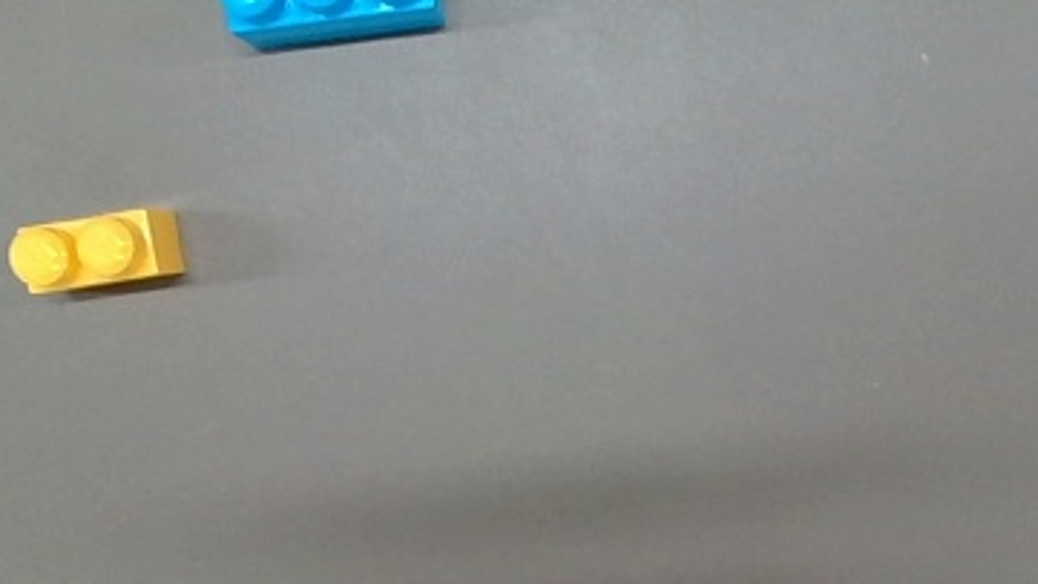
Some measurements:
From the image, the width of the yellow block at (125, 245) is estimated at 3.1 cm.
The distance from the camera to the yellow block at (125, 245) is 50.0 cm.
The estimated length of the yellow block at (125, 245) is 7.6 cm.
